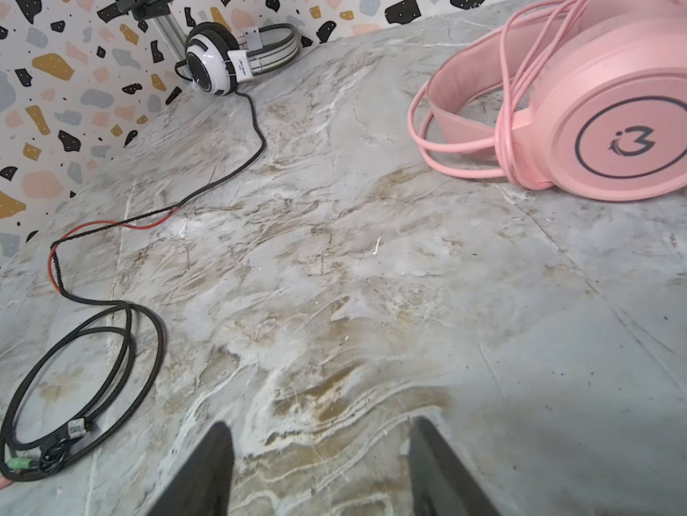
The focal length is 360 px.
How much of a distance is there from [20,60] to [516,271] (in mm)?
832

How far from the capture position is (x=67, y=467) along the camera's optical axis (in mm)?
272

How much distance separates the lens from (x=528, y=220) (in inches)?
10.17

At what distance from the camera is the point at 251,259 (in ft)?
1.11

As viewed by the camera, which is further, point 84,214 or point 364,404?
point 84,214

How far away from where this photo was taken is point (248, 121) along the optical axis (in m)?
0.54

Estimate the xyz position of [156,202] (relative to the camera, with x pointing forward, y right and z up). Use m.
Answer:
(0.485, -0.261, 0.073)

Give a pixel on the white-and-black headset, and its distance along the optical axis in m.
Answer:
[215, 58], 0.575 m

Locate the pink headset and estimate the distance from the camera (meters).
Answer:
(622,97), 0.189 meters

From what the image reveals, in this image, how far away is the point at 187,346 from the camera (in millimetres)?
303

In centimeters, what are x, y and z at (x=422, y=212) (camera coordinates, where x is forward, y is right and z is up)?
(29.7, 6.3, 3.5)

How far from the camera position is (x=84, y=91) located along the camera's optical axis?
669 mm

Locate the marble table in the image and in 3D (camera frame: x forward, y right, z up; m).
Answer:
(371, 304), at (0.264, 0.019, -0.030)

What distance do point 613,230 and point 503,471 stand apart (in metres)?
0.15

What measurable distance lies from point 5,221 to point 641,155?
860 mm

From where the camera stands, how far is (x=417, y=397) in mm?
216

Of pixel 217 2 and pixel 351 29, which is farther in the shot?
pixel 217 2

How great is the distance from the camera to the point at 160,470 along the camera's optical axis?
0.24 m

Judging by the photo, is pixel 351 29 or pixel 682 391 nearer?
pixel 682 391

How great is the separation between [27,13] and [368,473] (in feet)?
2.81
